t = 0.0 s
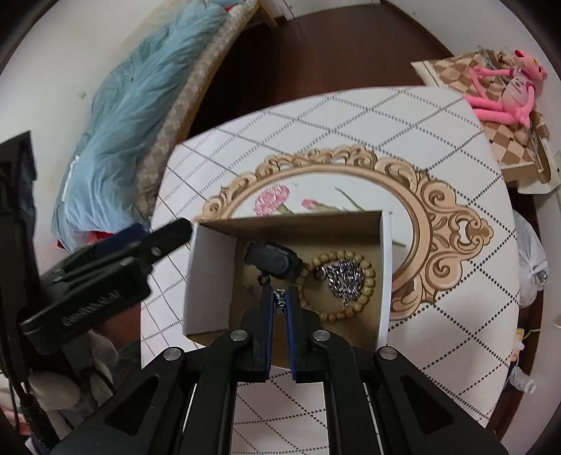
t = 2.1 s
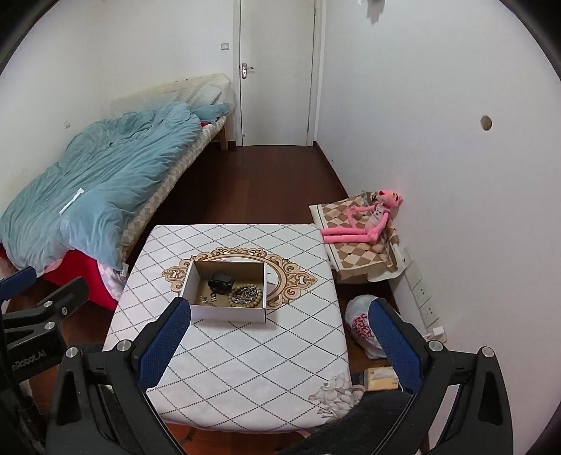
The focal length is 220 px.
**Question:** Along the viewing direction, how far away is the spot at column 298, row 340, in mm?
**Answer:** Around 421 mm.

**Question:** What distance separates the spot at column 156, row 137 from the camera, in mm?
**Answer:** That's 1094 mm.

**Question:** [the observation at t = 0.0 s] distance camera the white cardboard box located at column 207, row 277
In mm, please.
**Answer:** 219 mm from the camera.

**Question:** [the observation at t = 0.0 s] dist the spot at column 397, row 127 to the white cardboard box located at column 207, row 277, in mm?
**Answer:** Roughly 283 mm in a straight line.

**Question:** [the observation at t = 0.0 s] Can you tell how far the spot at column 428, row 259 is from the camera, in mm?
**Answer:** Looks like 170 mm.

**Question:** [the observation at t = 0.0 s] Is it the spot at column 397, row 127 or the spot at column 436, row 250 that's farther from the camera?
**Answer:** It's the spot at column 397, row 127.

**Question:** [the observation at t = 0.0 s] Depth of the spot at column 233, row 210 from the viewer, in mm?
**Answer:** It's roughly 286 mm from the lens.

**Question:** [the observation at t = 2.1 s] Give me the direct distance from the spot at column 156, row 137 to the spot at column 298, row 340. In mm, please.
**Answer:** Around 1353 mm, point to point.

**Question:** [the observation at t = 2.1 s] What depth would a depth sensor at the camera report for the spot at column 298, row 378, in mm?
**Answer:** Estimated at 358 mm.

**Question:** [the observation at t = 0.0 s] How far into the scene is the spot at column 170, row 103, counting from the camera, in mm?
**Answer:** About 499 mm from the camera.

